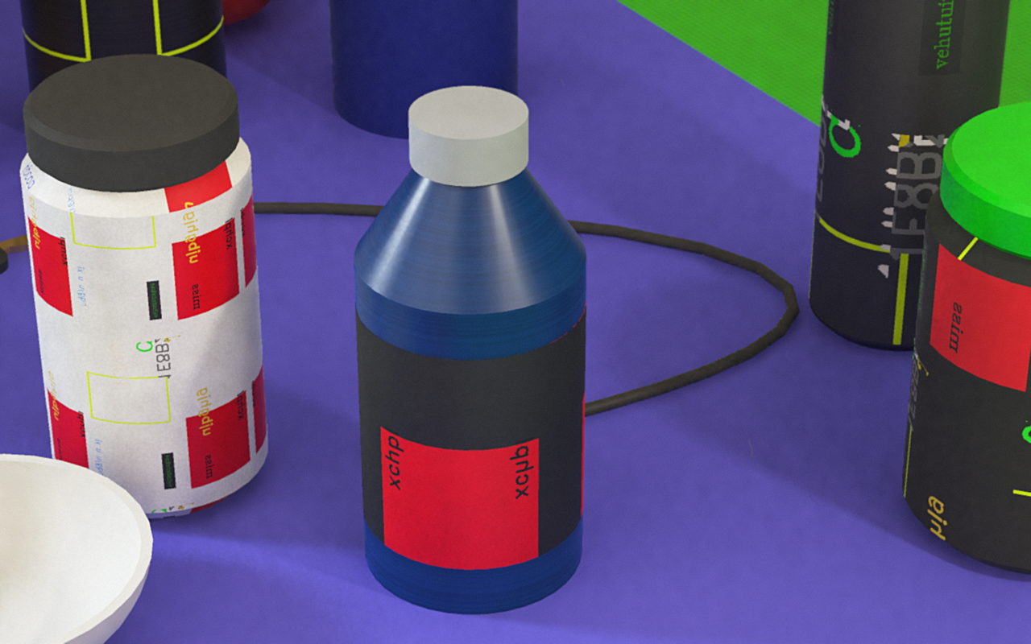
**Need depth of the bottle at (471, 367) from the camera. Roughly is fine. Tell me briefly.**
0.65 meters from the camera.

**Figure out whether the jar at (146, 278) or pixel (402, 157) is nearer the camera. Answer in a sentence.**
The jar at (146, 278) sits closer.

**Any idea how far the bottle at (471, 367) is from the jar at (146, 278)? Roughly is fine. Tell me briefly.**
Close to 0.09 meters.

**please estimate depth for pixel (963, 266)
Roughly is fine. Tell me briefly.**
Approximately 0.66 meters.

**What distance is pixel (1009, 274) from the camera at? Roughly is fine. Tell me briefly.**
About 0.65 meters from the camera.

